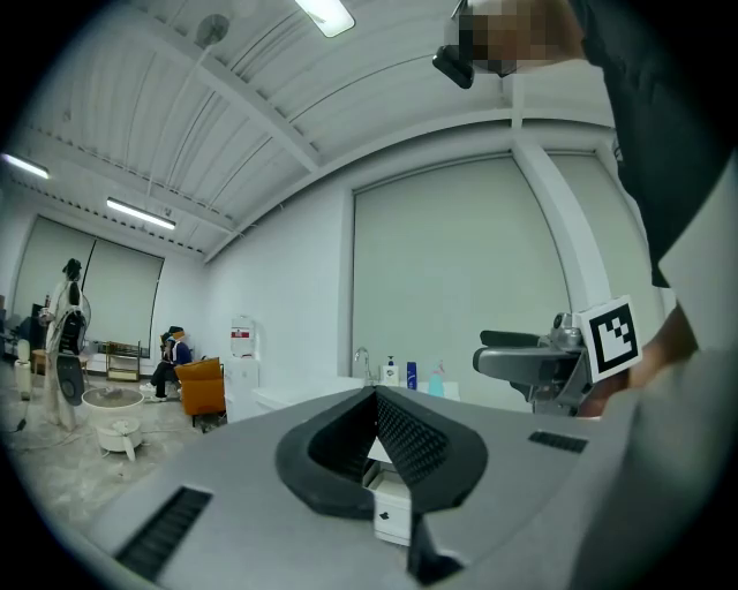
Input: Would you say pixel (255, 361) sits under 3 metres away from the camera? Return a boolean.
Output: true
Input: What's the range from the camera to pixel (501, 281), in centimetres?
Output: 92.1
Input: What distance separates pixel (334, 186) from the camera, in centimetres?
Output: 152.9
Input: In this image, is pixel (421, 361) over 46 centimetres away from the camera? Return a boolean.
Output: true
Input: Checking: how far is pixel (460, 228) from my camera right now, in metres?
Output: 1.093
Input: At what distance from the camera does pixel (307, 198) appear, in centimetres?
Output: 169.6
